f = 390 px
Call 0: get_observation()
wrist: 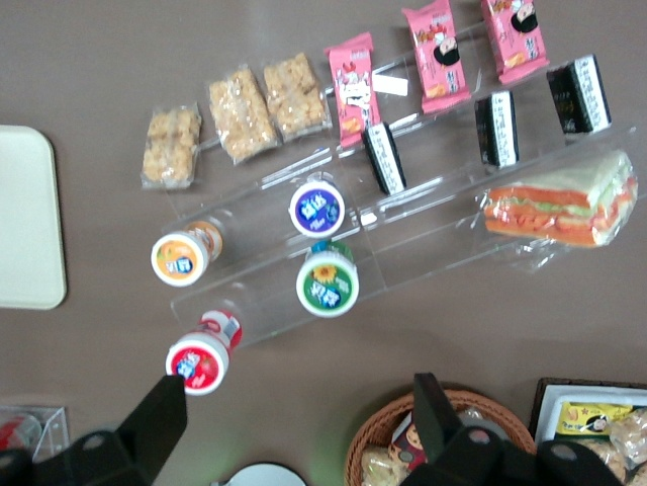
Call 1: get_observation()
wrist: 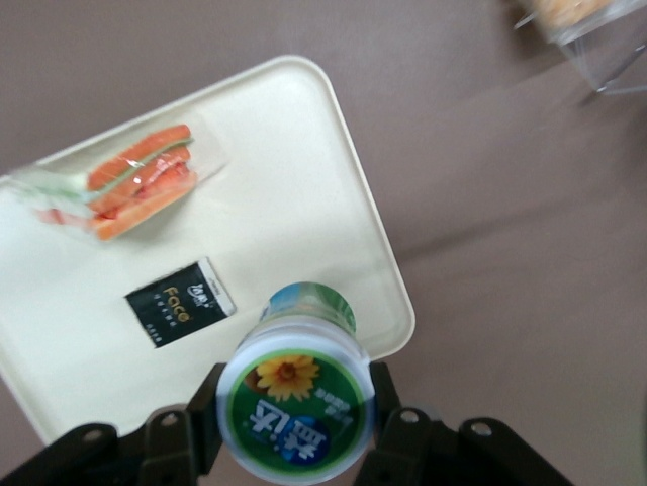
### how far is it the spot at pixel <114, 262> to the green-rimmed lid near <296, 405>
0.287 m

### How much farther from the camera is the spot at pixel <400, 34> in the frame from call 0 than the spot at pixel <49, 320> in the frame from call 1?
0.149 m

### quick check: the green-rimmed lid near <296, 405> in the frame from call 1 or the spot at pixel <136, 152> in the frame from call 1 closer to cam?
the green-rimmed lid near <296, 405> in the frame from call 1

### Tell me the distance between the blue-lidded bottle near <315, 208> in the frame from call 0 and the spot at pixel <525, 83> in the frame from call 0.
0.350 m

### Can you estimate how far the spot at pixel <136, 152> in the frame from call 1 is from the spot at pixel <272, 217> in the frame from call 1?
0.116 m

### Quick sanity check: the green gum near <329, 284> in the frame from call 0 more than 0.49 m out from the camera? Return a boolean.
false

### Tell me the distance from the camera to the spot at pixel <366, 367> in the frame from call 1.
0.130 m

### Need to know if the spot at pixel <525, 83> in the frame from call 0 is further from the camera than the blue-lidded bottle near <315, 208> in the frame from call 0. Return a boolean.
true

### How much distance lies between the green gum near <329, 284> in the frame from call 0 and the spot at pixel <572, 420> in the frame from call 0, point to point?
0.498 m

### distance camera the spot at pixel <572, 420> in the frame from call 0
0.582 m

